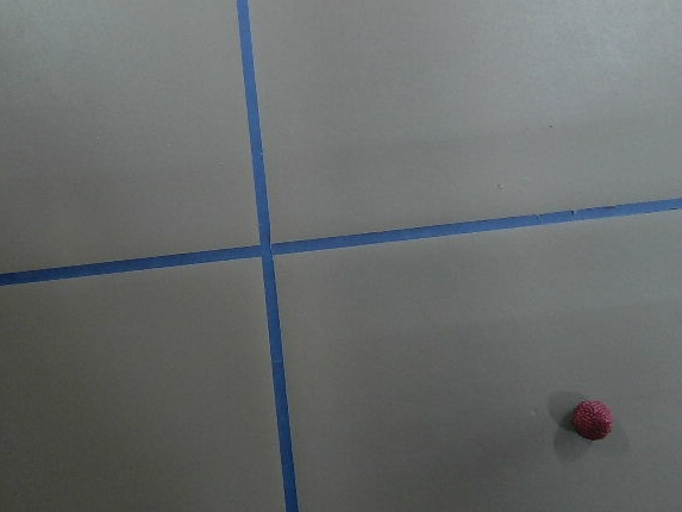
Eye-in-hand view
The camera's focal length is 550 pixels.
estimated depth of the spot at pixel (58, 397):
45.6 centimeters
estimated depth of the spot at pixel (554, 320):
46.1 centimeters
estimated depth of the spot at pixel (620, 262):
46.6 centimeters
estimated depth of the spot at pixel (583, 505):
44.3 centimeters
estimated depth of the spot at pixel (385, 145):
48.0 centimeters
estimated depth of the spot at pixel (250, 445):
45.0 centimeters
